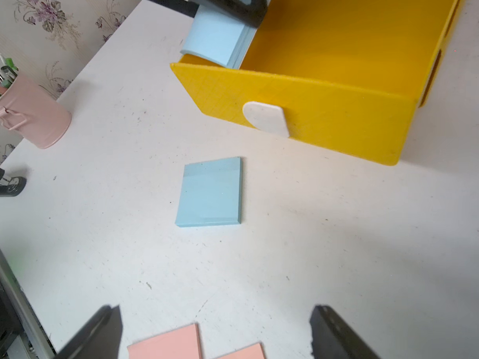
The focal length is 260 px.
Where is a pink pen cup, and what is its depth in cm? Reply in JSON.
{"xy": [28, 113], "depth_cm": 46.8}
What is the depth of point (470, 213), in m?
0.21
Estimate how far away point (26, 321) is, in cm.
33.5
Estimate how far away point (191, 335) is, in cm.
25.0
